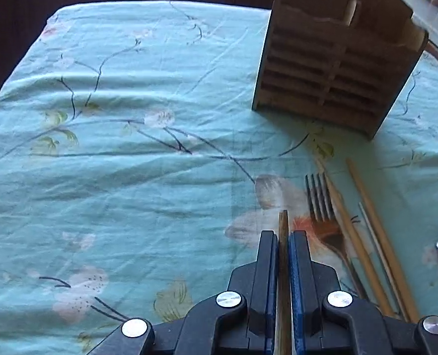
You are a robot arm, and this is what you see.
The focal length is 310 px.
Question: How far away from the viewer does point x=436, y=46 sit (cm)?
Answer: Point x=436, y=46 sits about 54.4 centimetres away.

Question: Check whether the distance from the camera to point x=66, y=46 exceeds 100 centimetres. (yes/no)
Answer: No

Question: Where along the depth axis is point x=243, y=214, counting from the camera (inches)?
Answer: About 10.2 inches.

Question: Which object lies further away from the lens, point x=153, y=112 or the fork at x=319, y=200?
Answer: Point x=153, y=112, I'd say.

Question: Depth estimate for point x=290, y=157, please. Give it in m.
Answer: Maybe 0.305 metres.

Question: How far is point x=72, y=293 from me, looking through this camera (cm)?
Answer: Maybe 19.8 centimetres.

